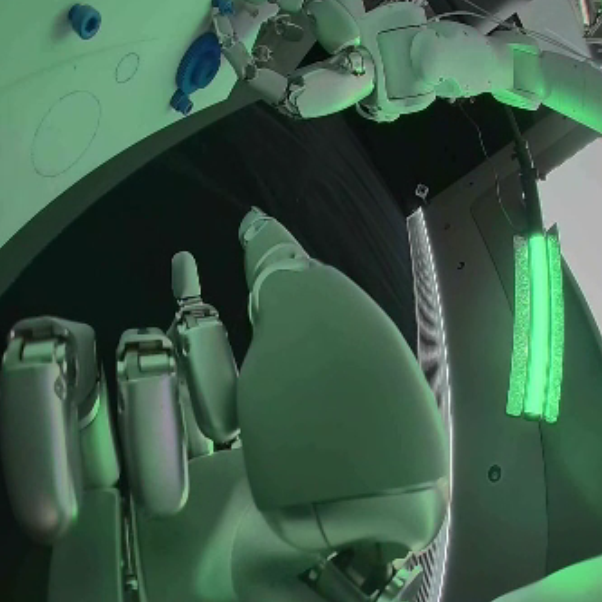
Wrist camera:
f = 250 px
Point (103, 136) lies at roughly 14.8 cm from the camera.
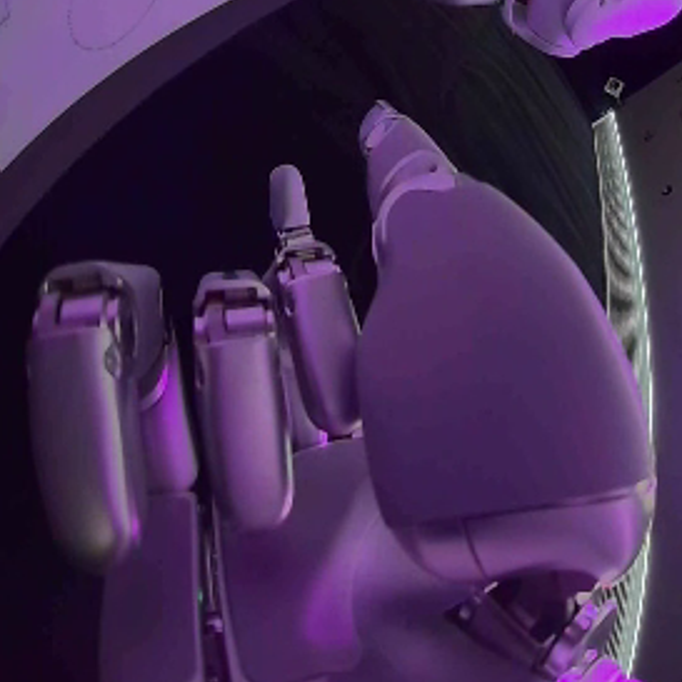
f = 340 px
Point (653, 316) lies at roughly 113.1 cm from the camera.
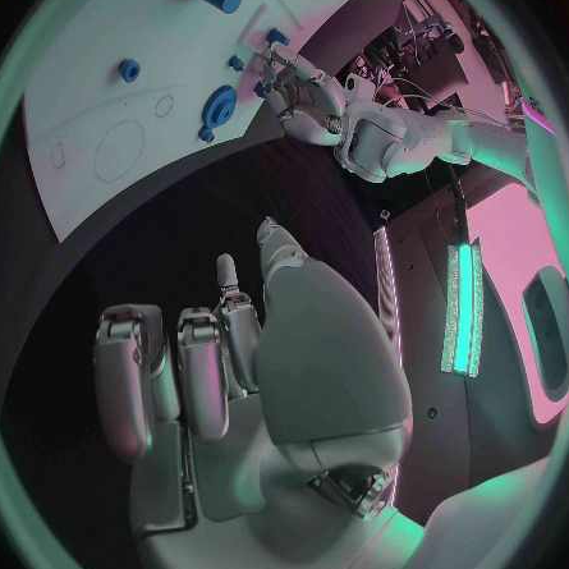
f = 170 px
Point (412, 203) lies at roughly 234.6 cm from the camera.
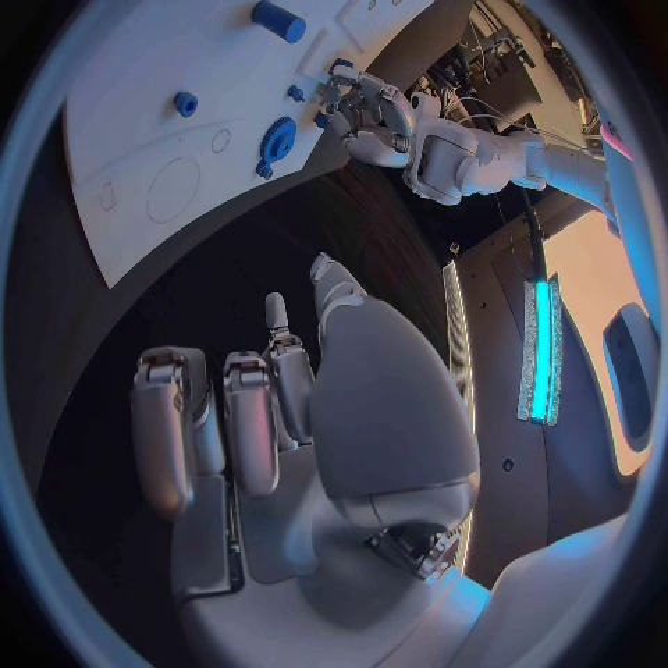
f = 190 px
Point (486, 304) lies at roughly 156.4 cm from the camera.
